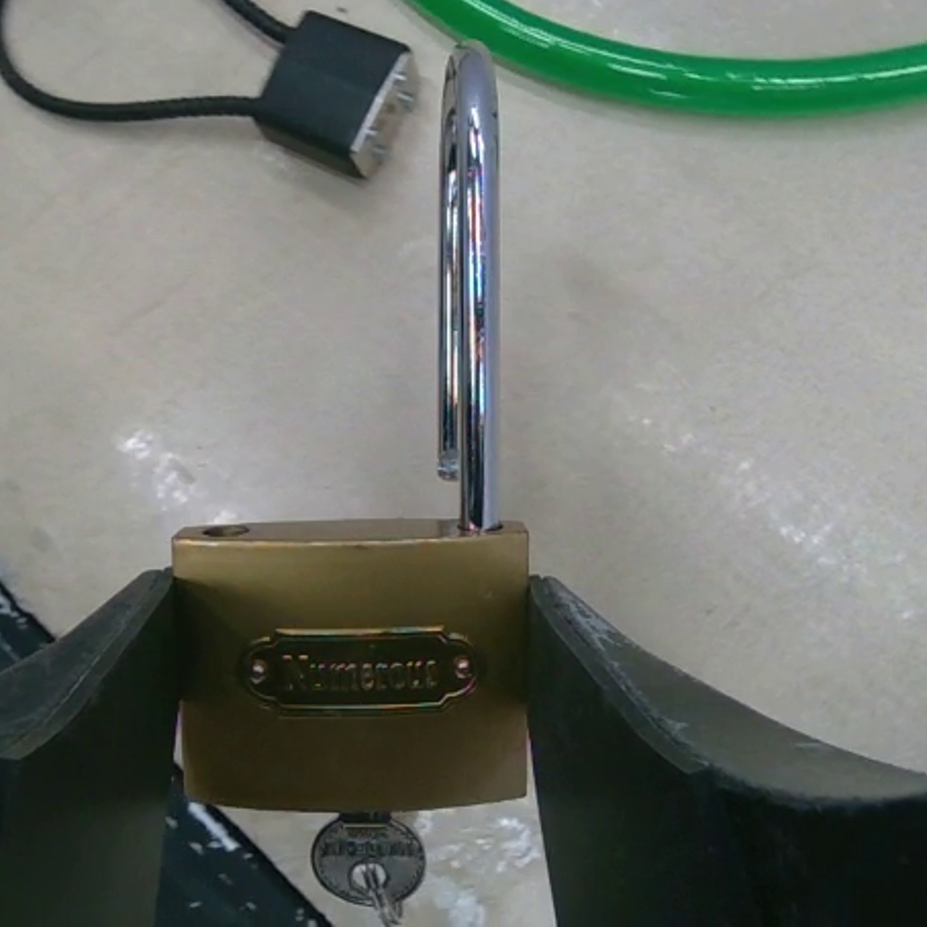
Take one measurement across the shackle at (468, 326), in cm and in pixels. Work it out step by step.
Physical size ~ 7.9 cm
Opposite edges: (468, 43), (468, 529)
Apparent size = 529 - 43 = 486 px
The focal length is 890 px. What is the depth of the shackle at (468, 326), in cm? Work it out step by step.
Distance from the camera = focal length * physical size / apparent size = 890 * 7.9 / 486 = 14.5 cm
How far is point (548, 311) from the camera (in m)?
0.23
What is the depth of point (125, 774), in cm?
10.2
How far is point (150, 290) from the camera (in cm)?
25.5
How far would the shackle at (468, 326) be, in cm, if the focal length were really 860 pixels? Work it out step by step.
Distance from the camera = focal length * physical size / apparent size = 860 * 7.9 / 486 = 14.0 cm
